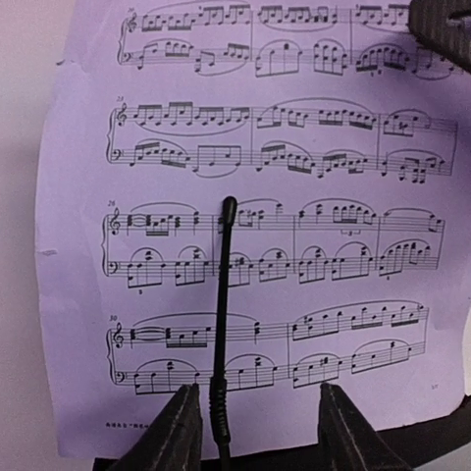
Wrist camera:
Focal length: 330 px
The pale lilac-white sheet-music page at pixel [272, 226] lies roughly 71 millimeters from the fingertips.
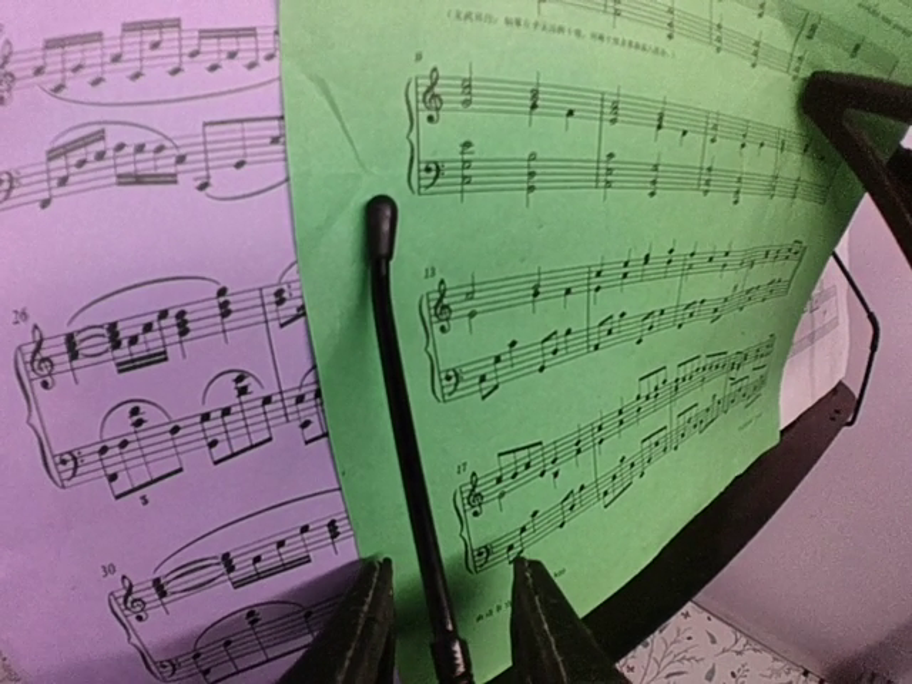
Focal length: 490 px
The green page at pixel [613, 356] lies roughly 73 millimeters from the fingertips.
